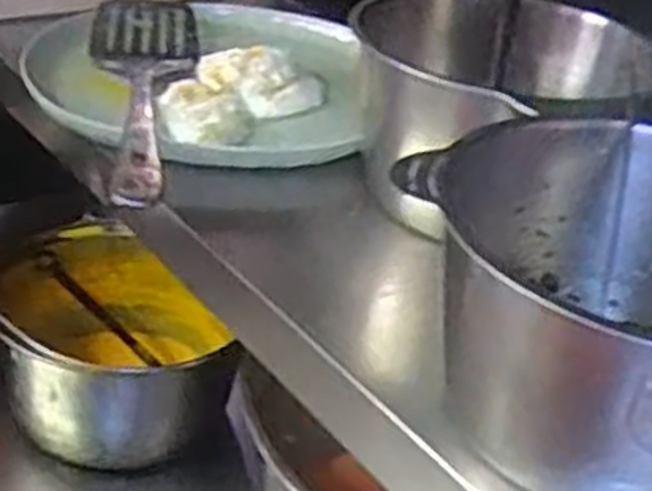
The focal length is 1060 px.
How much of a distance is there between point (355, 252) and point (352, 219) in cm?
3.3

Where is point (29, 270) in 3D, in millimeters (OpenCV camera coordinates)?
(-250, 21, 890)

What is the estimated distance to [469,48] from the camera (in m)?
0.65

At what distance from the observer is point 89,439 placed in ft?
2.61

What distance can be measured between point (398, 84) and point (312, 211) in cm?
10.9

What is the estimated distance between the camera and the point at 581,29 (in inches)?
24.31

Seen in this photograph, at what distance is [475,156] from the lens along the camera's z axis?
0.48 metres

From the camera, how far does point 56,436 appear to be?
0.80 m

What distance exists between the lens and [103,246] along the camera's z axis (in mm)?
905

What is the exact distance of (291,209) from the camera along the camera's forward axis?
626 millimetres

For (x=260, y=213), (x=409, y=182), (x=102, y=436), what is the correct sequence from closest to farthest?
1. (x=409, y=182)
2. (x=260, y=213)
3. (x=102, y=436)

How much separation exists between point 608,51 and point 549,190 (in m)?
0.15

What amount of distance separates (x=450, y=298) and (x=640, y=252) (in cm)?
12.7

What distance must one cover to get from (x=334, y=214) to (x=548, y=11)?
17.3cm

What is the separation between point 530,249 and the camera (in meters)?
0.51

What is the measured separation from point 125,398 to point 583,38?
395 millimetres

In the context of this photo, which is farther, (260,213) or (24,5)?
(24,5)

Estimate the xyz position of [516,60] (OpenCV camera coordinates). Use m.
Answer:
(0.116, -0.112, 0.650)

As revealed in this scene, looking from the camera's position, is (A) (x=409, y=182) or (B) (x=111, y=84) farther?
(B) (x=111, y=84)

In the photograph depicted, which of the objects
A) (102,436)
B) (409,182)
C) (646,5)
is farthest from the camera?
(102,436)

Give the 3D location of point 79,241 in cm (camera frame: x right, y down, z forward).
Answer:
(-21.0, -0.3, 90.1)

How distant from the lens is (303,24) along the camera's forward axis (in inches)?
32.22

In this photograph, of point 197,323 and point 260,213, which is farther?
point 197,323
